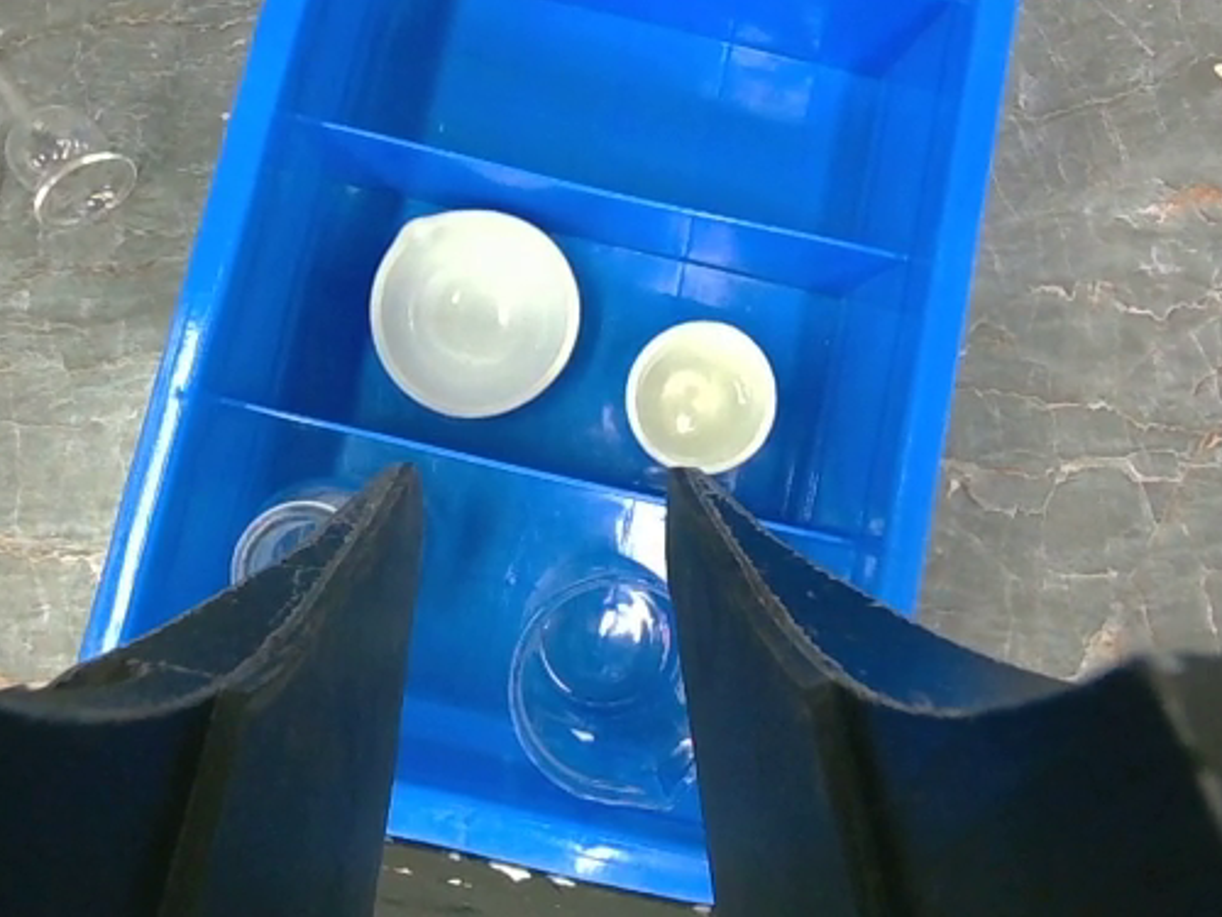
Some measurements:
the small white dish seen at (475, 299) - width: 6.4 centimetres
true distance the small white dish seen at (475, 299) to the blue tray seen at (683, 18): 12.4 centimetres
camera-to-blue tray distance: 33.0 centimetres
the small white dish seen at (475, 299) z distance from camera: 30.1 centimetres
